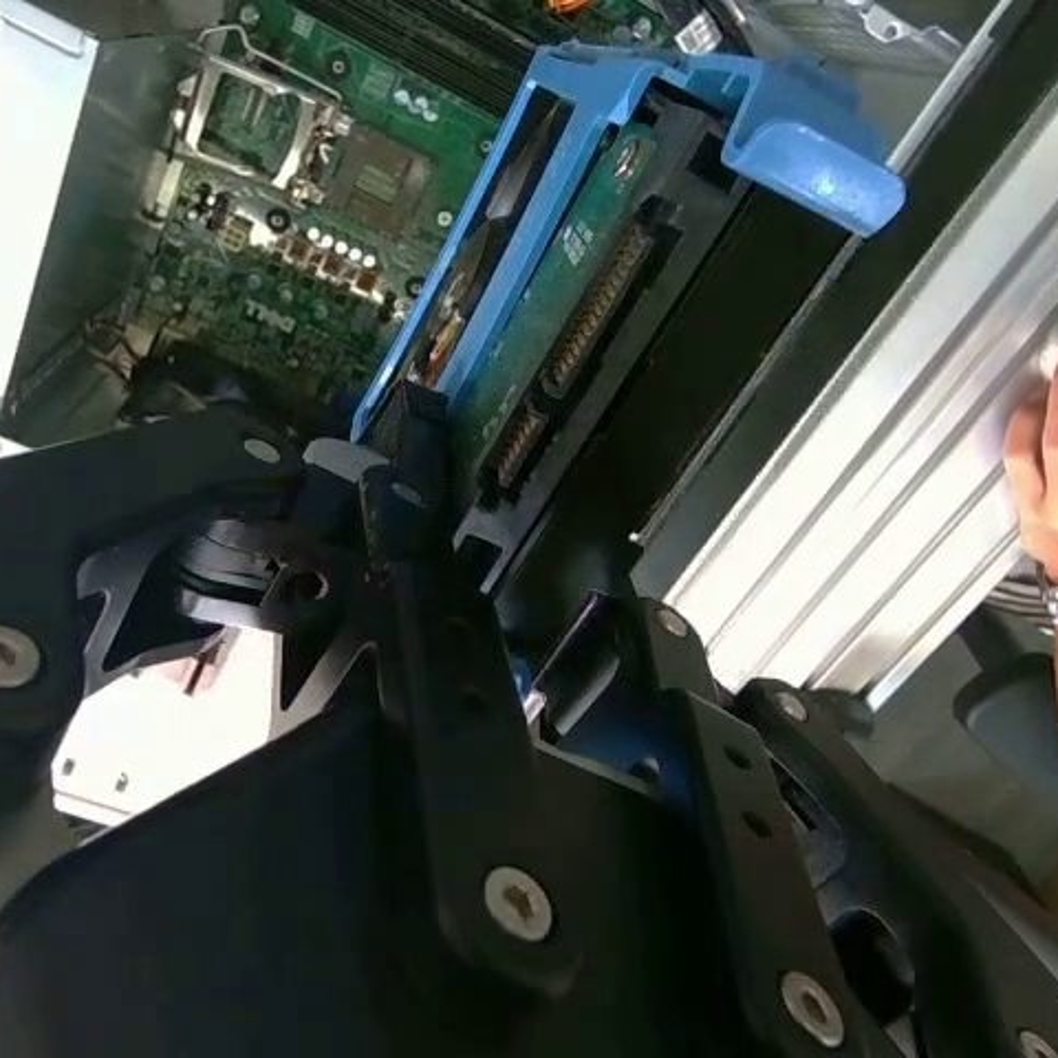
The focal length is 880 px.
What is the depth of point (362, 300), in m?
0.44
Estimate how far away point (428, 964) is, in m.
0.06
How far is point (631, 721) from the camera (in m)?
0.11
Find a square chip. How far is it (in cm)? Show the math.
Location: (382, 177)
Endpoints: (339, 162), (418, 202)
Apparent size = √((418 - 339)² + (202 - 162)²) = 89 px
Physical size ≈ 4.1 cm
Depth = focal length × physical size / apparent size = 880 × 4.1 / 89 = 40.5 cm
